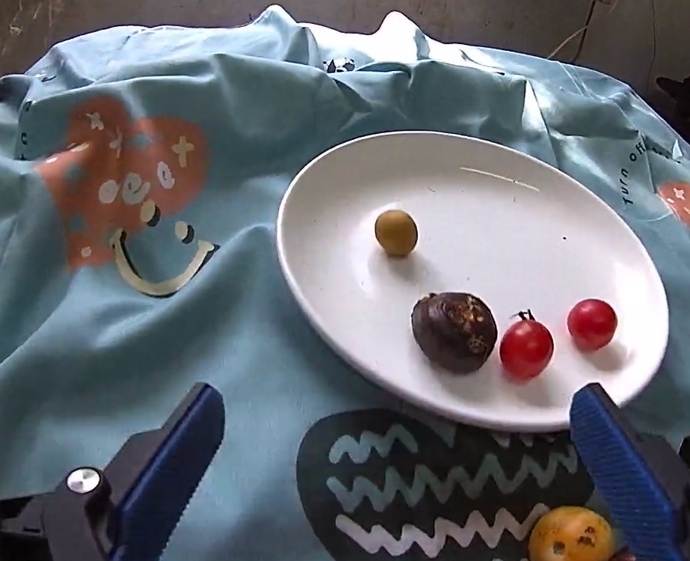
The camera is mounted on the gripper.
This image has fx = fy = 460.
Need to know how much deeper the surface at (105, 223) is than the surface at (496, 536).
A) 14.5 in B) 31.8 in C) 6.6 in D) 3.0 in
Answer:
D) 3.0 in
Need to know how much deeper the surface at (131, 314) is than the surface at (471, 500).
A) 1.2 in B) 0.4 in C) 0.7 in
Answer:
A) 1.2 in
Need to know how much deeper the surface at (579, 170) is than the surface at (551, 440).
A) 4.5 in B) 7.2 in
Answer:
B) 7.2 in
